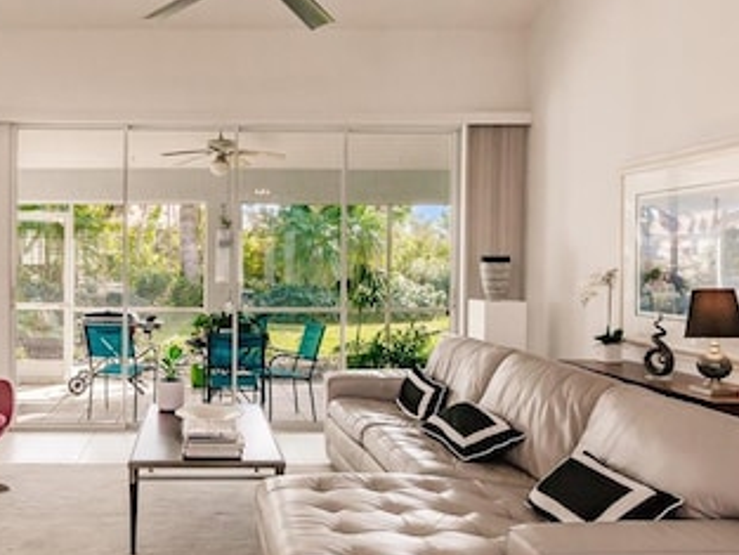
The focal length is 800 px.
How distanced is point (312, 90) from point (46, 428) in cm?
331

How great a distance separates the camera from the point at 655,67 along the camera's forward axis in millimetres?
4868

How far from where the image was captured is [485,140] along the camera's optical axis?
634 cm

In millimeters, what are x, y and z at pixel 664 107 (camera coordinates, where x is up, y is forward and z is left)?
(947, 4785, -1597)

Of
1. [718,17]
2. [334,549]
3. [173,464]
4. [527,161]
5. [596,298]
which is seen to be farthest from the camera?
[527,161]

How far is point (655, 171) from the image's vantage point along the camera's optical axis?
15.7 feet

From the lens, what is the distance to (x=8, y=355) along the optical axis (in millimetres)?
5725

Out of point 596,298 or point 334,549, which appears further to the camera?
point 596,298

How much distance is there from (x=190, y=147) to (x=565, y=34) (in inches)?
110

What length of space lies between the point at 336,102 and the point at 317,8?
242cm

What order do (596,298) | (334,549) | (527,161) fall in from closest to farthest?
1. (334,549)
2. (596,298)
3. (527,161)

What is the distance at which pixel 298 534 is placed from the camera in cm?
241

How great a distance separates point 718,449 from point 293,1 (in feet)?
8.10

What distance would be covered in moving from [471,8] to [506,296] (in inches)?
83.9

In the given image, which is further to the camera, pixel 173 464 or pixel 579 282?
pixel 579 282

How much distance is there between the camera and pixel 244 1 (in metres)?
5.59

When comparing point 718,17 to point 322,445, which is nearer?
point 718,17

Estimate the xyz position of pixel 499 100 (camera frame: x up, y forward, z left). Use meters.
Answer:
(1.35, 6.34, -0.95)

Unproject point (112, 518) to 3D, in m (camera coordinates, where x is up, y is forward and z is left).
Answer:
(-1.23, 3.89, 1.31)

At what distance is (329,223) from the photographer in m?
6.29

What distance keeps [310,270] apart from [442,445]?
8.87 ft

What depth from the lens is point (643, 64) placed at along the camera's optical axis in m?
4.98

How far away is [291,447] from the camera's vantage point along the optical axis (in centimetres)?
564
